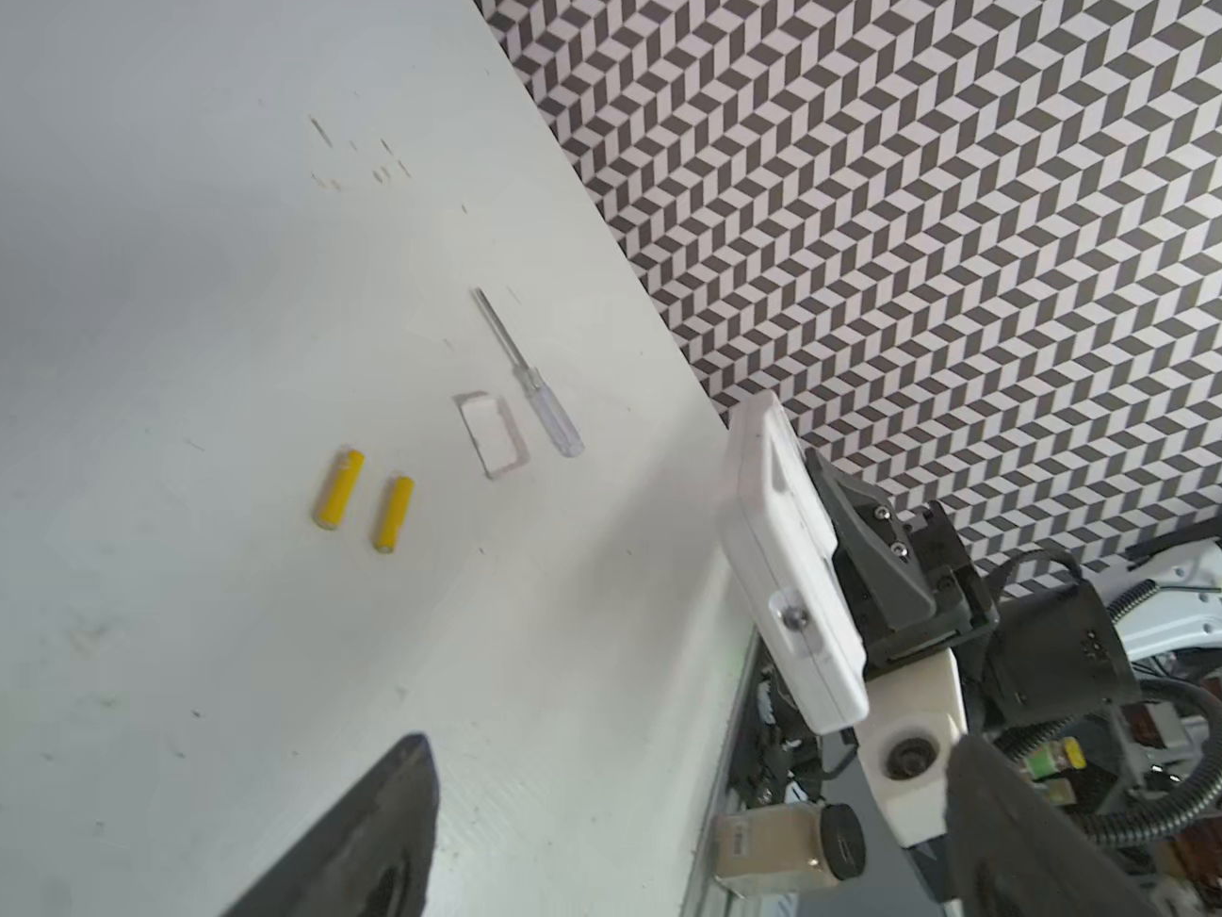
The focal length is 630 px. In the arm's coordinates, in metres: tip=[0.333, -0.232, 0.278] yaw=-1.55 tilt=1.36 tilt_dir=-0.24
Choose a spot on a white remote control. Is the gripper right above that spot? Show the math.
White remote control: pixel (785, 560)
Going straight down, the gripper lands: below the picture
Error right in the picture ≈ 0.071 m
Error up in the picture ≈ 0.073 m
Picture right, in the arm's axes = (cos(yaw), sin(yaw)) = (cos(-1.55), sin(-1.55)) = (0.021, -1.000)
Picture up, in the arm's axes = (-sin(yaw), cos(yaw)) = (1.000, 0.021)
Move = error right × picture right + error up × picture up = 0.071 × (0.021, -1.000) + 0.073 × (1.000, 0.021) = (0.074, -0.069) m
Goal = tip + move = (0.333, -0.232) + (0.074, -0.069) = (0.407, -0.301) m
Distance to move = √(0.074² + (-0.069)²) = 0.101 m
Lined up (within 0.02 m)? 0.101 ≥ 0.02, so no
